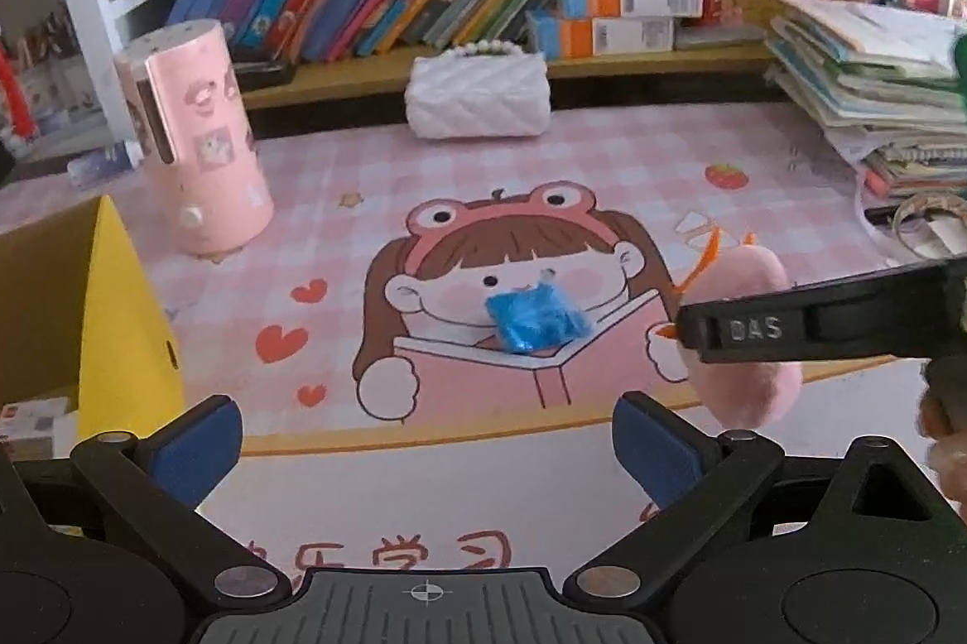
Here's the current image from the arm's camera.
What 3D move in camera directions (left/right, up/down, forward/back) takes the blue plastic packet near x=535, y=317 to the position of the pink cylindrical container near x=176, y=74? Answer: left: 21.9 centimetres / up: 14.9 centimetres / forward: 3.6 centimetres
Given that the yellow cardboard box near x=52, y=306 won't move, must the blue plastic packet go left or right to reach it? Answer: left
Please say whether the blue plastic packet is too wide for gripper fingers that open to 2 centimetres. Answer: yes
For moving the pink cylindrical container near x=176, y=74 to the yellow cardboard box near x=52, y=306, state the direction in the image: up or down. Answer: down
